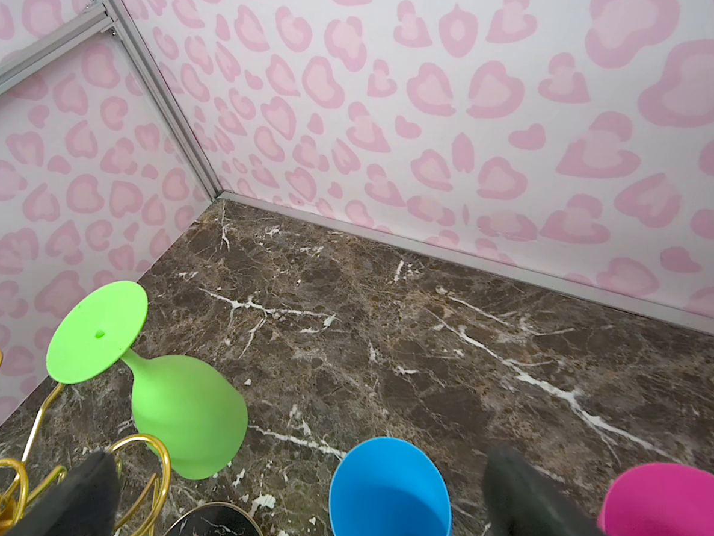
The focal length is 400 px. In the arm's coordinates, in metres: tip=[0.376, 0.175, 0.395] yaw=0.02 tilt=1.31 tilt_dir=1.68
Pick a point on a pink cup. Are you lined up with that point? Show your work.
Pink cup: pixel (684, 521)
Going straight down, the gripper lands: below the image
Error right in the image ≈ 0.171 m
Error up in the image ≈ 0.038 m
Image right, in the arm's axes = (cos(yaw), sin(yaw)) = (cos(0.02), sin(0.02)) = (1.000, 0.020)
Image up, in the arm's axes = (-sin(yaw), cos(yaw)) = (-0.020, 1.000)
Move = error right * image right + error up * image up = 0.171 * (1.000, 0.020) + 0.038 * (-0.020, 1.000) = (0.170, 0.041) m
Goal = tip + move = (0.376, 0.175) + (0.170, 0.041) = (0.546, 0.216) m
Distance to move = sqrt(0.170^2 + 0.041^2) = 0.175 m
Lined up (within 0.02 m)? 0.175 >= 0.02, so no
